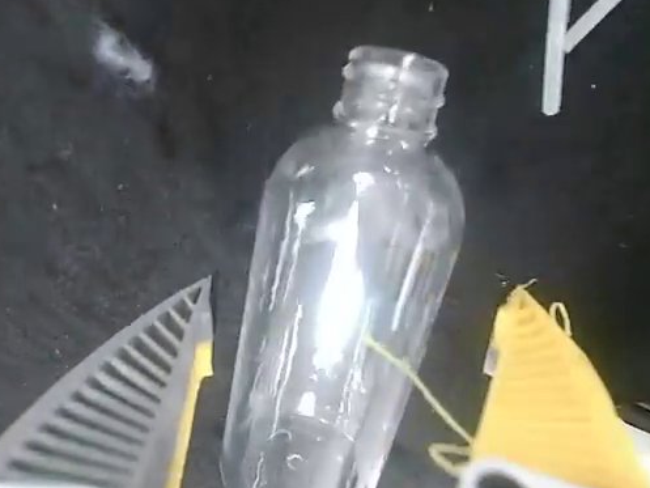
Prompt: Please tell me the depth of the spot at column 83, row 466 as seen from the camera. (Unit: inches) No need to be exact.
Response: ~3 in

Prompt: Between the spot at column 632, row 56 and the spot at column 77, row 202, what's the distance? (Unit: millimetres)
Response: ~134 mm

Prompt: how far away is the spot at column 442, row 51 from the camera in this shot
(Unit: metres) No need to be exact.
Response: ~0.13 m

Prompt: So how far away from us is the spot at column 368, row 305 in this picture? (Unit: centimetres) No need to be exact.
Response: ~11 cm

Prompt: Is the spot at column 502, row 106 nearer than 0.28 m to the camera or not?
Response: yes

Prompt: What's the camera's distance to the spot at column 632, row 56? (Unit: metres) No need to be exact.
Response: ~0.14 m

